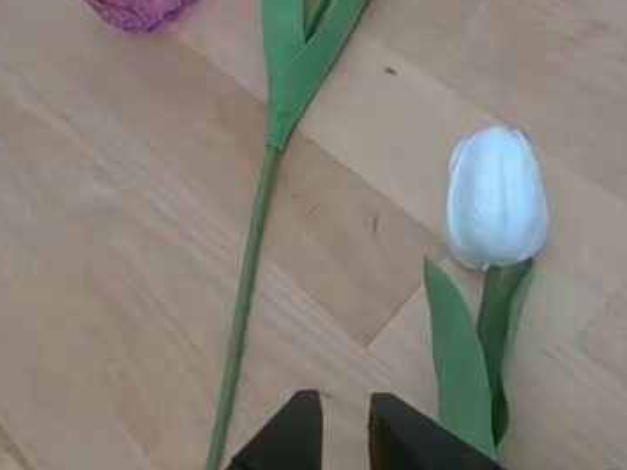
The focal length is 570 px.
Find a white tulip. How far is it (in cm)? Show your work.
Pixel: (497, 197)
Edge pixels: (497, 126), (497, 264)
Span in the image = 264 - 126 = 138 px
Actual span: about 4.4 cm
Distance = focal length * actual span / span in the image = 570 * 4.4 / 138 = 18.2 cm
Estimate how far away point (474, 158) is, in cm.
18.0
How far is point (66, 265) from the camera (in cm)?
26.4
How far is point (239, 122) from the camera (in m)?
0.244
